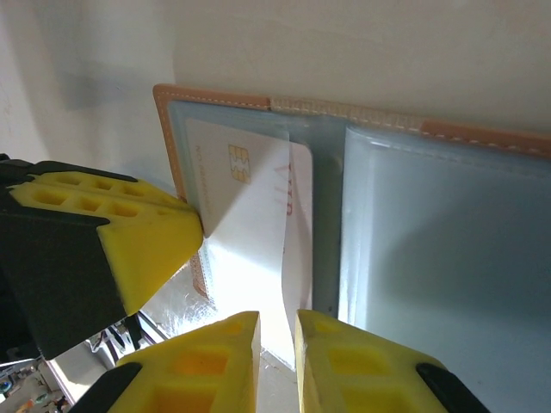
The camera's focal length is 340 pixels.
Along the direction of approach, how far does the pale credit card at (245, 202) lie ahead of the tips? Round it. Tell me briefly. 3 centimeters from the fingertips.
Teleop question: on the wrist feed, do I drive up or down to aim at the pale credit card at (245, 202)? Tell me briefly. It has to go up to point at the pale credit card at (245, 202).
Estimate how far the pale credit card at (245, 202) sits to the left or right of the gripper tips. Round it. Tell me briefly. Close to 1 centimeter to the left.
